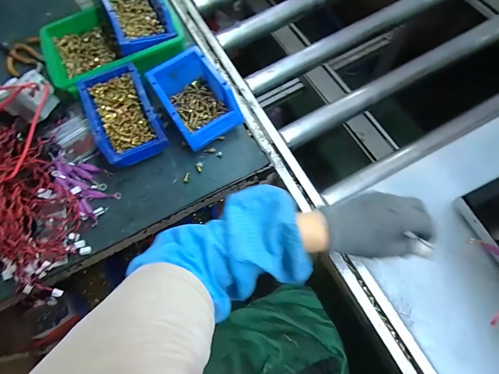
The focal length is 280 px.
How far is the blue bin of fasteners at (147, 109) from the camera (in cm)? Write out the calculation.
Edge pixels: (104, 72), (139, 161)
Actual size ≈ 17.4 cm
Size in the image = √((139 - 104)² + (161 - 72)²) = 96 px
Depth = focal length × actual size / size in the image = 280 × 17.4 / 96 = 50.8 cm
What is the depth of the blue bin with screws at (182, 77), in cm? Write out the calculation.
Edge pixels: (172, 58), (221, 136)
Actual size ≈ 16.8 cm
Size in the image = √((221 - 172)² + (136 - 58)²) = 92 px
Depth = focal length × actual size / size in the image = 280 × 16.8 / 92 = 51.1 cm
